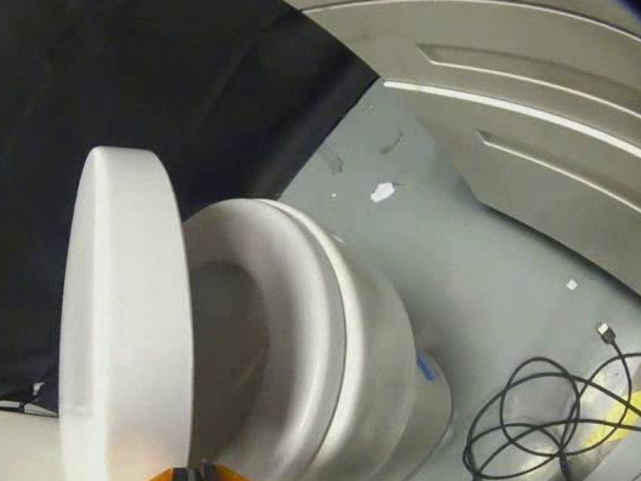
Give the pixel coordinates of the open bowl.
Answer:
(364, 384)

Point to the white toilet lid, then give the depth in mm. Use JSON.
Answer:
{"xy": [121, 324], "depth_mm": 119}

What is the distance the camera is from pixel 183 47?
0.757 m

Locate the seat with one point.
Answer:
[309,287]

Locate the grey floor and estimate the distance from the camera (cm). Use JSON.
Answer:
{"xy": [497, 263], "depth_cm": 61.3}

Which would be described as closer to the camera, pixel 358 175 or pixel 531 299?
pixel 531 299

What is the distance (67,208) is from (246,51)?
0.611 meters

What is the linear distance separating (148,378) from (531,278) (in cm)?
60.0

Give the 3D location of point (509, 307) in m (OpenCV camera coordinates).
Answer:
(0.306, 0.098, 0.572)

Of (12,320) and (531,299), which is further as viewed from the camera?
(12,320)

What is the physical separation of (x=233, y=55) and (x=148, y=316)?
89.2 cm

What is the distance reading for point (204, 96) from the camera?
0.852 metres

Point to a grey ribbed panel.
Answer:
(533, 106)

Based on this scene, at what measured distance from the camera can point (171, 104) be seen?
818 mm

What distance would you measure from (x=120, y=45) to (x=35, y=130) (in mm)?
280

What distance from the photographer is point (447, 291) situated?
65.4cm

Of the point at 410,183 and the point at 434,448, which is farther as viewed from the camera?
the point at 410,183

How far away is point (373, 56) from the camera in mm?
328

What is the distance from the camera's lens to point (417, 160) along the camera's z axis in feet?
2.631

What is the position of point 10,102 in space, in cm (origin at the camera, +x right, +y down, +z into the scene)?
(-58.4, -37.5, 59.2)

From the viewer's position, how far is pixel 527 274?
0.571 m

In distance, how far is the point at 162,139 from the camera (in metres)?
0.855
